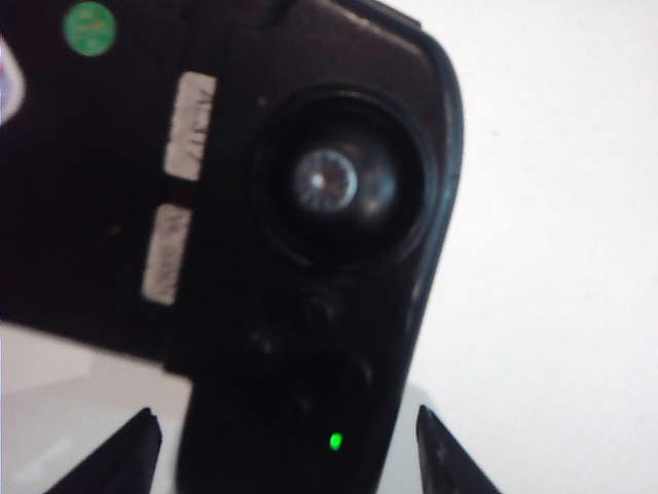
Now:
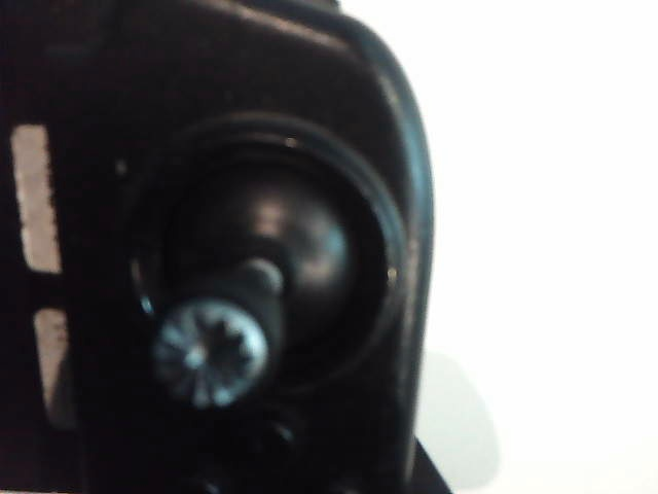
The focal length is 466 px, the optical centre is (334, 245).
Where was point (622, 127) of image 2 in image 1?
out of view
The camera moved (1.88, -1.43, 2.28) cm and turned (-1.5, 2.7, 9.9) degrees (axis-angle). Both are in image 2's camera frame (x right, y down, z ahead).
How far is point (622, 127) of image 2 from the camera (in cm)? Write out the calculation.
In image 1: out of view, so can't triangulate
Depth by eye ≈ 8.5 cm
